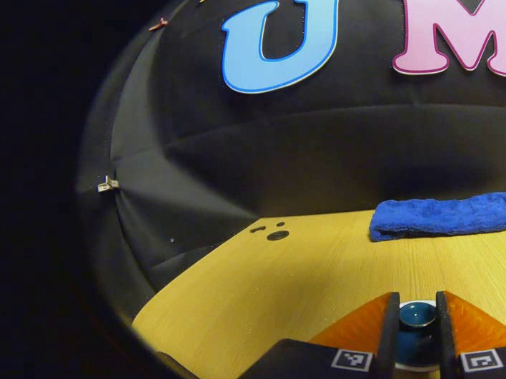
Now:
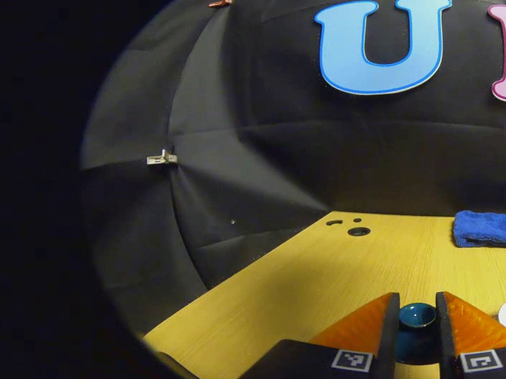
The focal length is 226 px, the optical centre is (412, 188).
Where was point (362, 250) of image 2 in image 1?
[275, 255]
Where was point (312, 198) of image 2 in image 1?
[238, 207]
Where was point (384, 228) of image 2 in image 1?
[303, 229]
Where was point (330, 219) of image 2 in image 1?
[255, 226]
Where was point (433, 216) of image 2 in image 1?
[357, 211]
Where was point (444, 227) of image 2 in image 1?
[365, 221]
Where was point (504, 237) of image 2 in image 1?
[423, 225]
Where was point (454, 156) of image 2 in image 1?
[361, 143]
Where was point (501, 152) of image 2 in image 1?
[412, 131]
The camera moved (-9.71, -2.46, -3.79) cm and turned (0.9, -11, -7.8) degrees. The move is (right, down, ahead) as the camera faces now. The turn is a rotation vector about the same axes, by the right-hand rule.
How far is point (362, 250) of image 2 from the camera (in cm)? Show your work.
In image 1: (275, 255)
Lens distortion: too large to triangulate
Depth ≈ 40.9 cm
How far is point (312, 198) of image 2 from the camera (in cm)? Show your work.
In image 1: (238, 207)
Lens distortion: too large to triangulate
Depth ≈ 60.7 cm
